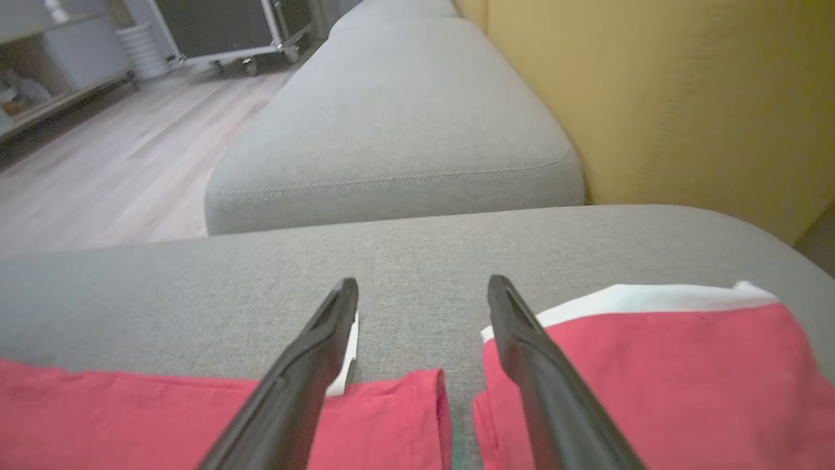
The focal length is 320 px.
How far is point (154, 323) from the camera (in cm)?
21.6
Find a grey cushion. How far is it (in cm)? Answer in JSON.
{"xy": [407, 131], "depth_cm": 45.2}
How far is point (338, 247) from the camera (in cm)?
27.5
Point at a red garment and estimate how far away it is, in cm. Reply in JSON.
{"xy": [88, 420], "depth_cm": 15.6}
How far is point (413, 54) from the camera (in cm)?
72.0
